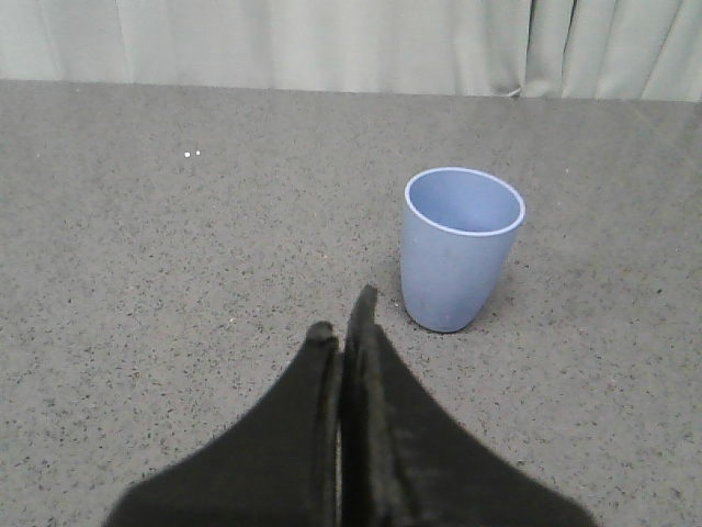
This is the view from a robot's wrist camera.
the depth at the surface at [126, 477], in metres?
Approx. 0.303 metres
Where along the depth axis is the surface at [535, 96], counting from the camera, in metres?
Approx. 0.759 metres
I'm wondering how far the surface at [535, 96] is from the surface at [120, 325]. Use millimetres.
Approx. 622 millimetres
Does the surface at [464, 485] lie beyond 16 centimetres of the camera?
No
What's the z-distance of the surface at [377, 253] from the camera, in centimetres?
Approx. 46.8 centimetres
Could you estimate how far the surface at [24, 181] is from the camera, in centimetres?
Approx. 52.3 centimetres
